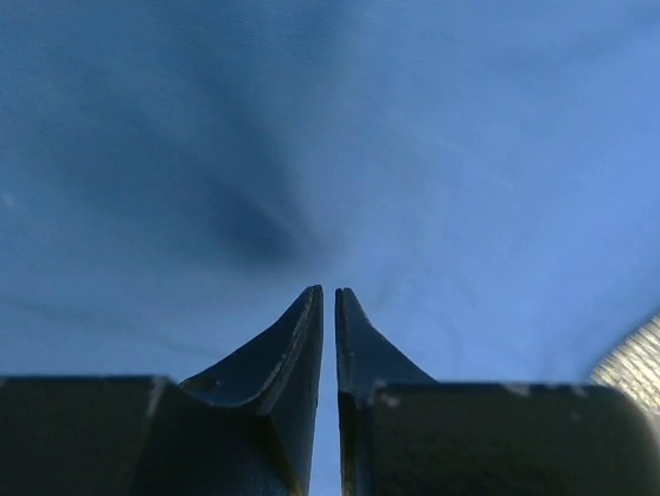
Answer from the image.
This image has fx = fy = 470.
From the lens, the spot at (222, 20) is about 4 inches away.
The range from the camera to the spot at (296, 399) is 4 inches.
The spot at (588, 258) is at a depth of 8 inches.
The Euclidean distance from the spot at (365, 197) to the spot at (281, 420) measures 3 inches.
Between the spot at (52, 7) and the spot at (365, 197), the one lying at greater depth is the spot at (365, 197).
